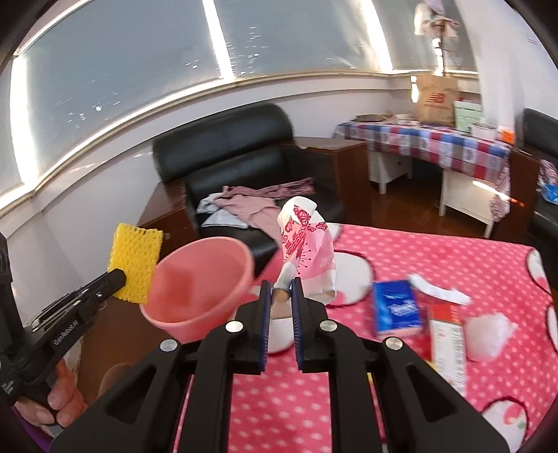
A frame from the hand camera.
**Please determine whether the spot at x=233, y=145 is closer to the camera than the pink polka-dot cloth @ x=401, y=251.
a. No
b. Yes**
a

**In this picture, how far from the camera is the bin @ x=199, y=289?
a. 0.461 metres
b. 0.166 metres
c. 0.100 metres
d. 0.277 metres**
a

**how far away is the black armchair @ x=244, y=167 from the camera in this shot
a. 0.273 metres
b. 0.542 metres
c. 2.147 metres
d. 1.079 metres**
d

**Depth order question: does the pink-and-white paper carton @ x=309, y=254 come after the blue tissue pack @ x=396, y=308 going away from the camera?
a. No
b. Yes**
a

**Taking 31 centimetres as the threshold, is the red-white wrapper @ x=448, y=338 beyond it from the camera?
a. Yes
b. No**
b

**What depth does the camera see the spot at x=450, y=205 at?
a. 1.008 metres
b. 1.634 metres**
a

